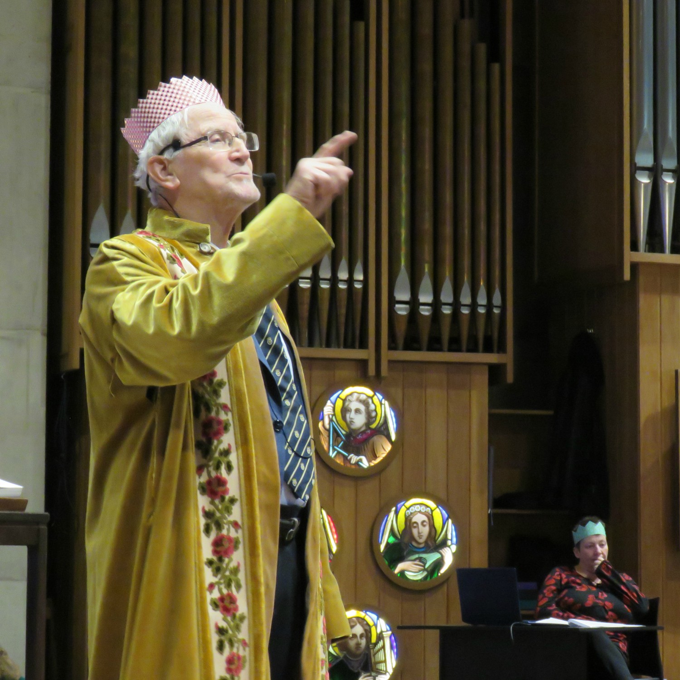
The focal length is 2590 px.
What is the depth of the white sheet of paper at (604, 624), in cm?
1011.7
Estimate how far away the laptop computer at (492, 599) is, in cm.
1054.7
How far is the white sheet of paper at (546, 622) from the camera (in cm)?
1053.9
